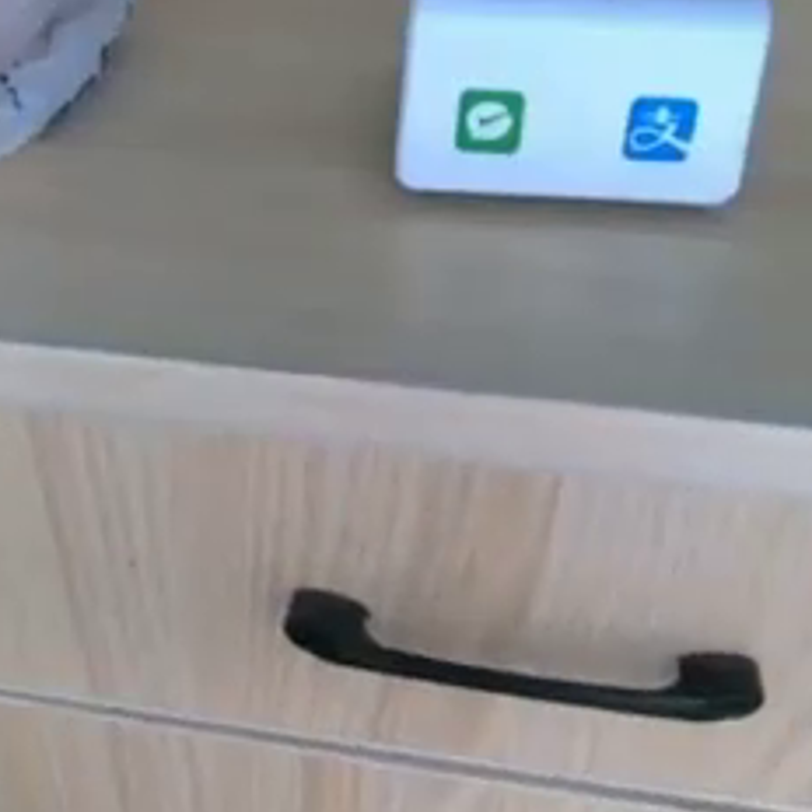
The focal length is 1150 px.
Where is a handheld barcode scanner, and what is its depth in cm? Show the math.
Position in the image: (586, 40)
Edges: (410, 28), (767, 47)
Size in pixels = √((767 − 410)² + (47 − 28)²) = 358 px
Real size ≈ 8.5 cm
Depth = focal length × real size / size in pixels = 1150 × 8.5 / 358 = 27.3 cm
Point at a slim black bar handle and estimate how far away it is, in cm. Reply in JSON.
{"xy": [712, 691], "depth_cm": 27.8}
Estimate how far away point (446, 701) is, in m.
0.307
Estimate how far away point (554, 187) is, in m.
0.296
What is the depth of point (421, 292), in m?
0.286
